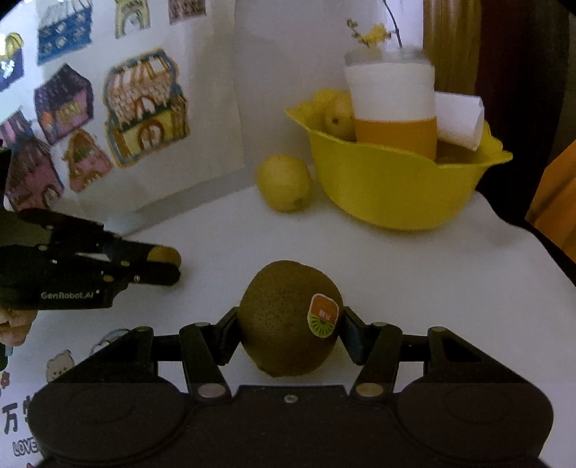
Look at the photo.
What is the distance between the camera and the point at column 281, row 33?
Answer: 0.216 m.
depth from camera for the white-and-orange cup at pixel column 392, row 111
Answer: 0.185 m.
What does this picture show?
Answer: It shows a black gripper's fingers at either side of a round brownish object with a sticker-like patch, above a white surface with a yellow bowl behind.
What depth does the camera see the lone lemon at pixel column 284, row 181 at?
Answer: 0.248 m.
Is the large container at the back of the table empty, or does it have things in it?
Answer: It has several things in it, some of which stick up above its rim.
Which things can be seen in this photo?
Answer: There is a yellow bowl with a white-and-orange cup-like item in it, a round brownish fruit-like object, a small yellow round object, a patterned white panel and black gripper parts on a white surface.
